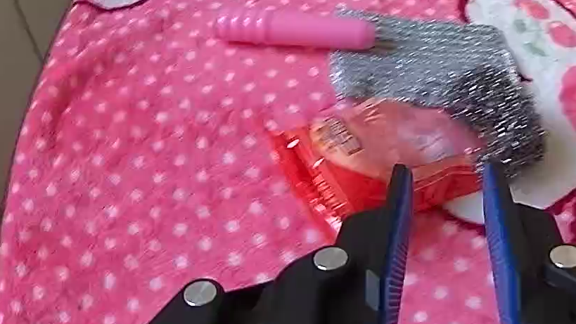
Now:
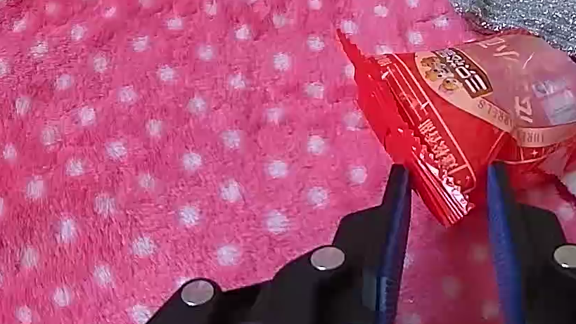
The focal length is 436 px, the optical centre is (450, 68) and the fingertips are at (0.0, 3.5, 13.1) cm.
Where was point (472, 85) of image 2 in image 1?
[348, 146]
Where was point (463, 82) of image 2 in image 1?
[340, 146]
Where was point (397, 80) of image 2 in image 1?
[297, 152]
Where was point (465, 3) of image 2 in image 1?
[348, 90]
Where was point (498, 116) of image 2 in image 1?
[370, 165]
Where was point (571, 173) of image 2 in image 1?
[453, 199]
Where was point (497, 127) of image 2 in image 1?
[368, 173]
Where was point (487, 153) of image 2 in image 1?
[362, 193]
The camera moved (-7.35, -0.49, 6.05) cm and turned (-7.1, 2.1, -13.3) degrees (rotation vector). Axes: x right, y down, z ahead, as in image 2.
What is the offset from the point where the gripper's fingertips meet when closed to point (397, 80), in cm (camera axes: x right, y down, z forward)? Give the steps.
Match in image 1: (297, 152)
Lens distortion: too large to triangulate
Depth by eye ≈ 12.8 cm
Right of the camera = (x - centre x) * depth / focal length = (397 - 450) * 12.8 / 436 = -1.6 cm
Down from the camera = (y - centre y) * depth / focal length = (80 - 68) * 12.8 / 436 = 0.4 cm
Offset = (right, down, depth) - fingertips = (-1.6, 0.4, 12.8) - (0.0, 3.5, 13.1) = (-1.6, -3.1, -0.3) cm
Between the fingers? no
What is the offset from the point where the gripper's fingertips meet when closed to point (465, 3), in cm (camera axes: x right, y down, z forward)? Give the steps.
Match in image 1: (348, 90)
Lens distortion: small
Corrected for the turn = (348, 90) rotated by (7.1, -2.1, 13.3) degrees = (335, 10)
Disparity in x = 335 - 465 = -130 px
Pixels from centre = 335 - 450 = -115 px
Depth = (focal length * move right - pixels from centre * move ahead) / disparity = (436 * (-7.35) - (-115) * 6.05) / (-130) = (-3204.6 - (-695.75)) / (-130) = -2508.85 / (-130) = 19.3 cm
Right of the camera = (x - centre x) * depth / focal length = (465 - 450) * 19.3 / 436 = 0.7 cm
Down from the camera = (y - centre y) * depth / focal length = (3 - 68) * 19.3 / 436 = -2.9 cm
Offset = (right, down, depth) - fingertips = (0.7, -2.9, 19.3) - (0.0, 3.5, 13.1) = (0.7, -6.4, 6.2) cm
Between the fingers? no
